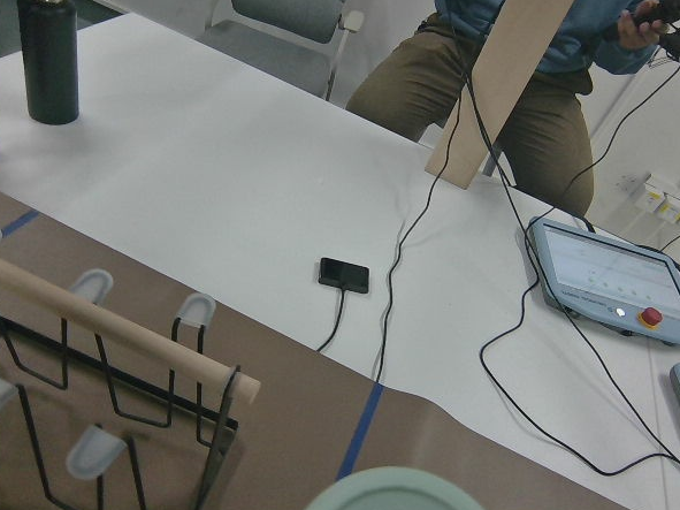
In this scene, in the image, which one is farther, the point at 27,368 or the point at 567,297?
the point at 567,297

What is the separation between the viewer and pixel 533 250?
0.952 m

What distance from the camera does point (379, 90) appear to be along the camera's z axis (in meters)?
1.190

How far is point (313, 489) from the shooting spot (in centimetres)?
44.0

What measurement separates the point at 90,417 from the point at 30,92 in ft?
1.896

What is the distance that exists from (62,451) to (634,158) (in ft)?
7.740

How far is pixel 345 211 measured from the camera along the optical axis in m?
0.888

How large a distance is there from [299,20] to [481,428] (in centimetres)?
173.6

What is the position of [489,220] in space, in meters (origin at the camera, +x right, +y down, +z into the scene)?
(0.281, -0.065, 0.998)

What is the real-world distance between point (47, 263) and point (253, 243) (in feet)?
0.967

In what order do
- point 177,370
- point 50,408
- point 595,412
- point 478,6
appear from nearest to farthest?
point 177,370
point 50,408
point 595,412
point 478,6

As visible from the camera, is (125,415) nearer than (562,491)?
Yes

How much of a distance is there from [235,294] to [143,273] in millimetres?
166

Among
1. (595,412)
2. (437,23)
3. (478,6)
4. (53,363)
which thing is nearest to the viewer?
(53,363)

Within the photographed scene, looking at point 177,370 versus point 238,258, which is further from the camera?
point 238,258

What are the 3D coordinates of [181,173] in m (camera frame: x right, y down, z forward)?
(-0.245, -0.126, 0.830)

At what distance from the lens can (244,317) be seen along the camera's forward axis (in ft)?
1.784

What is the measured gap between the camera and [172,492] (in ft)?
1.330

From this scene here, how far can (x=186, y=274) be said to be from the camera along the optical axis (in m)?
0.694

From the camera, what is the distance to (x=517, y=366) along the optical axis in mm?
755

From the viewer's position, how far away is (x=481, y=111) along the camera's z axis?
3.119 feet

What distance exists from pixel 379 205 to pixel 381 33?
1.511 m

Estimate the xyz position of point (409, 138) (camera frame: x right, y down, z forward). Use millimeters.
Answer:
(161, -272, 1243)
